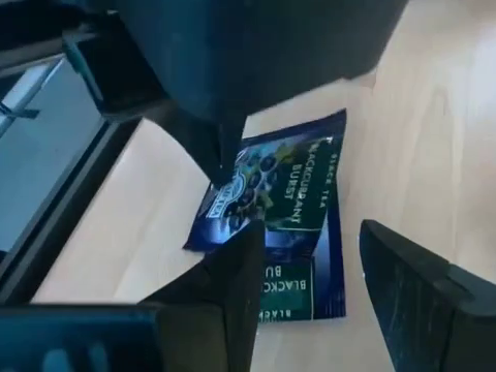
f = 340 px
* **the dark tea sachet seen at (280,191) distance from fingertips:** 2 in
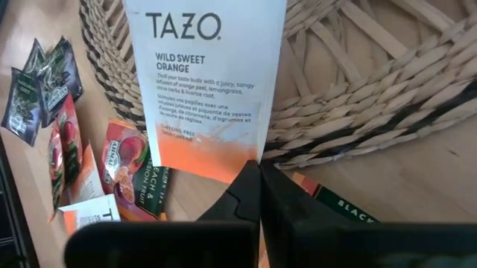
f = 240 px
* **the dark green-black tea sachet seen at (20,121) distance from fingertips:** 12 in
